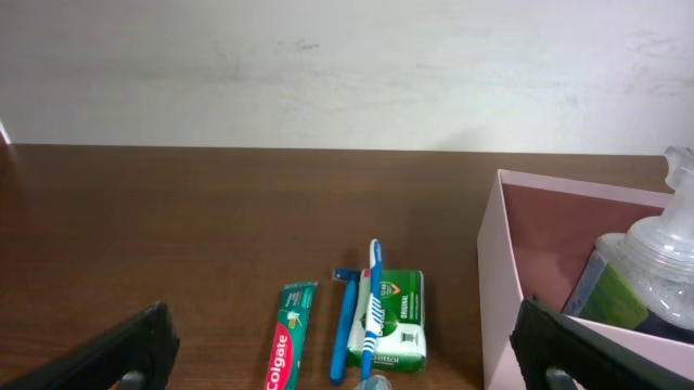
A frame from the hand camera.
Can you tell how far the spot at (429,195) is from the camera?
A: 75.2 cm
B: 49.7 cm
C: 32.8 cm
B
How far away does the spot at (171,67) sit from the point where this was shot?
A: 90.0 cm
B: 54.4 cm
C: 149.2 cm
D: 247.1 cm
B
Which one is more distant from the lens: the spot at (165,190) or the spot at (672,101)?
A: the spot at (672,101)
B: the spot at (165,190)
A
